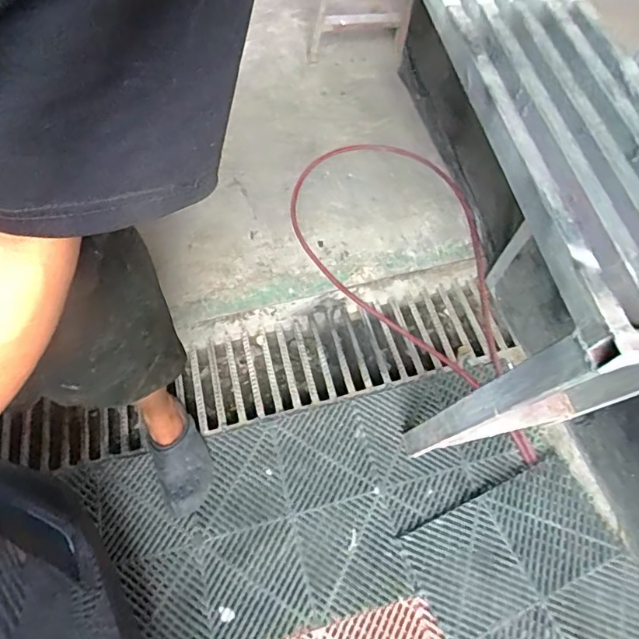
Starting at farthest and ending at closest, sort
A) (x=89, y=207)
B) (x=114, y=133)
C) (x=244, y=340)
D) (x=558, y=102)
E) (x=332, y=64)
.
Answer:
1. (x=332, y=64)
2. (x=244, y=340)
3. (x=558, y=102)
4. (x=89, y=207)
5. (x=114, y=133)

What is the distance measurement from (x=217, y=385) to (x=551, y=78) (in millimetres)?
959

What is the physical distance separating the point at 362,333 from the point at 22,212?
3.721ft

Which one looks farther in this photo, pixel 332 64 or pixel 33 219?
pixel 332 64

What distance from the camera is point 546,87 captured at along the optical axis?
0.710 m

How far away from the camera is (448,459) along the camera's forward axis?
1.192 meters

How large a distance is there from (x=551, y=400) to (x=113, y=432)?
977 millimetres

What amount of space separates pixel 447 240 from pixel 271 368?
61.0cm

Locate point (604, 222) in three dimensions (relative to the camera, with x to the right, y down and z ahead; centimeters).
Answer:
(33.8, -12.1, 61.0)

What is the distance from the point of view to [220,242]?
4.563ft

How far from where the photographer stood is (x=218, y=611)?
3.453ft

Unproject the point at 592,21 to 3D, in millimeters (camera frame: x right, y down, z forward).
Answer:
(452, -500, 800)

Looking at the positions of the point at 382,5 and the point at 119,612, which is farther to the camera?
the point at 382,5

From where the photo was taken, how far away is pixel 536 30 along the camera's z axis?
0.758 metres

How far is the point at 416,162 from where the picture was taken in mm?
1536

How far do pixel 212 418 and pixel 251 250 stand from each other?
1.502 feet

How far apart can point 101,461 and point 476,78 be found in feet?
3.540

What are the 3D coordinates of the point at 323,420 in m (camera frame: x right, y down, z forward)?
(0.004, 0.223, 1.198)

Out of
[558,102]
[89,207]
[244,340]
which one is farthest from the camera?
[244,340]

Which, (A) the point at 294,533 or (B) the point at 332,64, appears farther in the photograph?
(B) the point at 332,64

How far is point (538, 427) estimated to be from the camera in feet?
3.968

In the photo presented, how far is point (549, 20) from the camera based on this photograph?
2.587ft

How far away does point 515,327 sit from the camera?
1.296 metres
